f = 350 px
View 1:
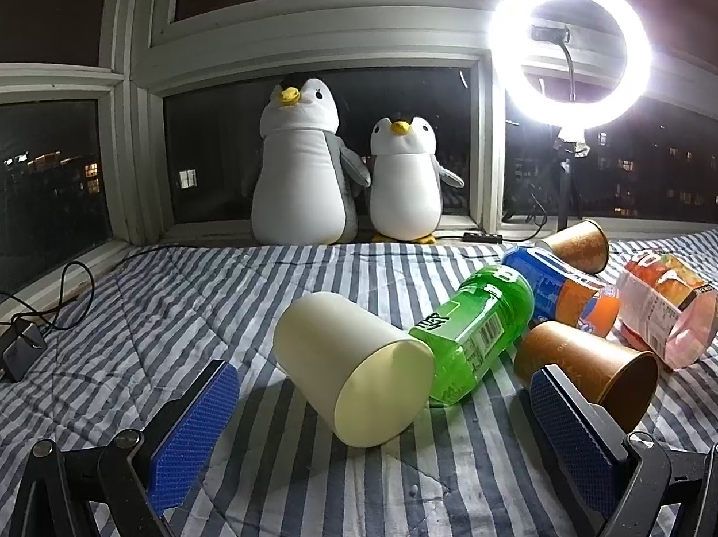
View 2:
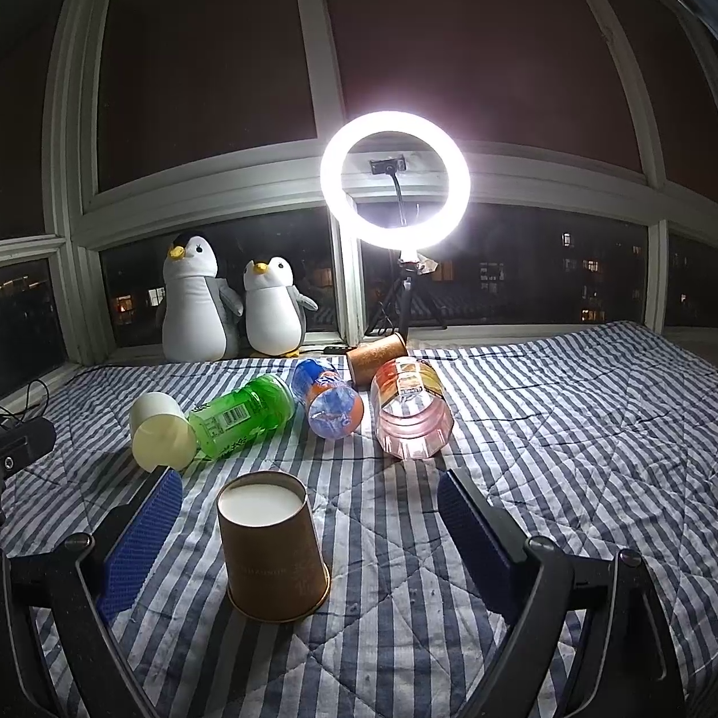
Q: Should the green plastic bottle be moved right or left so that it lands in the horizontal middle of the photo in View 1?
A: Left.
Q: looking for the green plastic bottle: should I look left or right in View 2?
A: Left.
